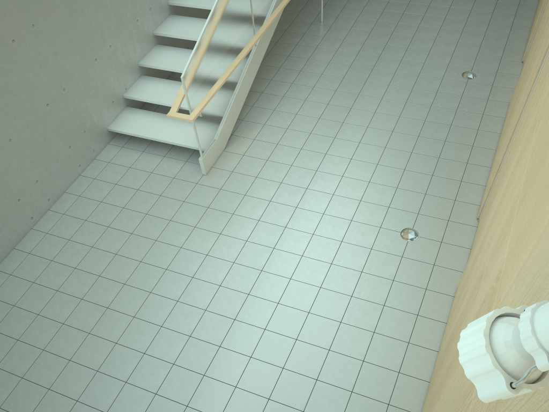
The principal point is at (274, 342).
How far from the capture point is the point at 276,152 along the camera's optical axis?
18.6 feet

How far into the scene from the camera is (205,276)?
4.74 m

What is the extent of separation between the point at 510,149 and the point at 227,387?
3210 mm

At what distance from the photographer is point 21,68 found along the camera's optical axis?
4620 mm

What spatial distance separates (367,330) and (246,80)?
3.75 metres

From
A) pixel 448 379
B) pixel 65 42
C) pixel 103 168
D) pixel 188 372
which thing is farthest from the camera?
pixel 103 168

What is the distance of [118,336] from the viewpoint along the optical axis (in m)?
4.43

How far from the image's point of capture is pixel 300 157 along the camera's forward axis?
5569 mm

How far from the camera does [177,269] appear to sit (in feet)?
15.8

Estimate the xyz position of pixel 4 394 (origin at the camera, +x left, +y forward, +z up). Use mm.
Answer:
(2499, 4208, -481)

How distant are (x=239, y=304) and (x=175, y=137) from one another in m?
2.66

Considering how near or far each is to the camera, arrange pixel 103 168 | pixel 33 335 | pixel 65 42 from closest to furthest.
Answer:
pixel 33 335 < pixel 65 42 < pixel 103 168

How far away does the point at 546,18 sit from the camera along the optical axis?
167 inches

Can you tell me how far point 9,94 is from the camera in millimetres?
4583

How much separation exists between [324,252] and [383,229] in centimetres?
70

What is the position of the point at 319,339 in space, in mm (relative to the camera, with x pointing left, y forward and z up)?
(-416, 4234, 24)

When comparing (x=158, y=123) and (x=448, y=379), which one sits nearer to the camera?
(x=448, y=379)

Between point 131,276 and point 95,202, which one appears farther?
point 95,202

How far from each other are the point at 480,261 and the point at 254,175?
10.8ft

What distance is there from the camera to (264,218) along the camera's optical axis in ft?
16.7

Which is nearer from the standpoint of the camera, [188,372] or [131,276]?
[188,372]

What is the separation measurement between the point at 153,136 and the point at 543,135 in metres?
4.90

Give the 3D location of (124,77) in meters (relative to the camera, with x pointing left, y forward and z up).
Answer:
(1.96, 5.94, 3.45)
